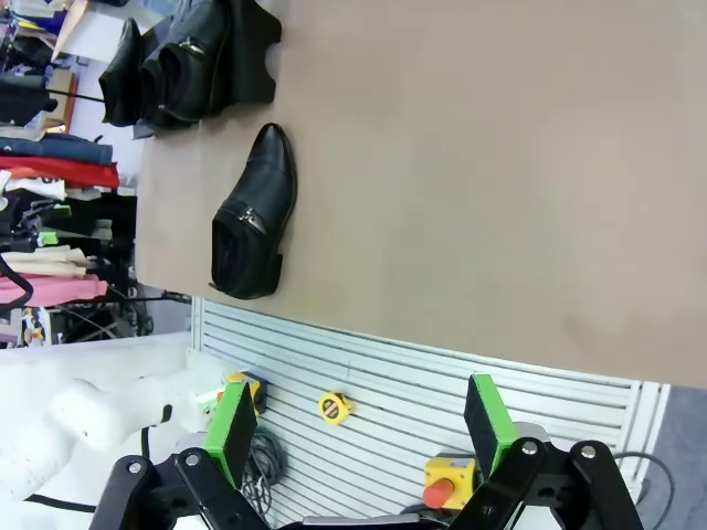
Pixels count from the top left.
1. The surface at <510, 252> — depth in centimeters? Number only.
41.4
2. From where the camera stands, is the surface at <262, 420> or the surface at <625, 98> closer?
surface at <625, 98>
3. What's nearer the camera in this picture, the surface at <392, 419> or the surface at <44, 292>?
surface at <392, 419>
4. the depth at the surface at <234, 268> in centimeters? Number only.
56.6
